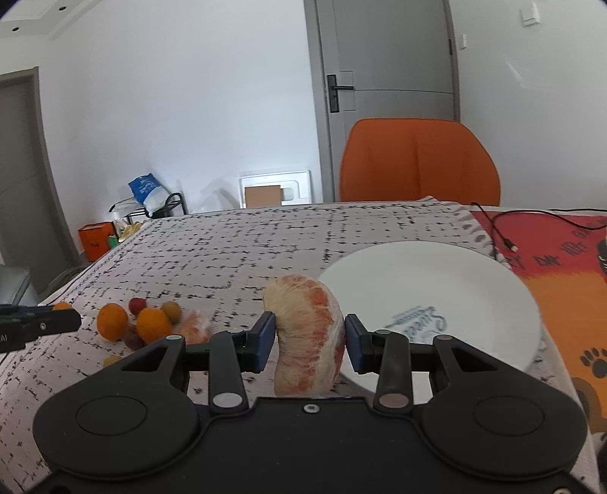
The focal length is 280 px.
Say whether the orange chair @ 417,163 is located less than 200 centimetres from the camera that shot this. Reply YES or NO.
YES
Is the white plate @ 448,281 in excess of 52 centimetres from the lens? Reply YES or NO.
NO
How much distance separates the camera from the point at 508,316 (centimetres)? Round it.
20
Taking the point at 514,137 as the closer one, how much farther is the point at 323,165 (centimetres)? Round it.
79
